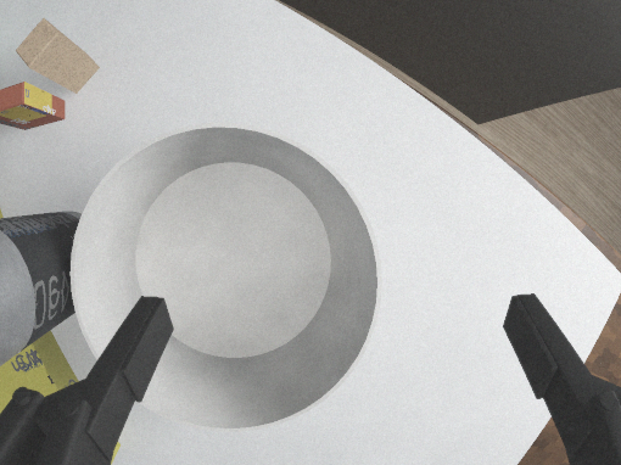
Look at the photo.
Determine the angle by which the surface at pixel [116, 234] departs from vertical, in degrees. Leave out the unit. 9
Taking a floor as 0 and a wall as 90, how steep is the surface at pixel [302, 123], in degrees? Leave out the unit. 0
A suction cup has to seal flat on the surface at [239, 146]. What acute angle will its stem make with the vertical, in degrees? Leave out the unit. 81
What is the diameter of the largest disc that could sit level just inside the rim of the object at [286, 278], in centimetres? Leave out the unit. 13.7
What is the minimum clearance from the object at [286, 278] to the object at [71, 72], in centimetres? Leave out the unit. 7.7
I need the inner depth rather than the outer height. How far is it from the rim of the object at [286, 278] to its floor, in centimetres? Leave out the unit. 6.5
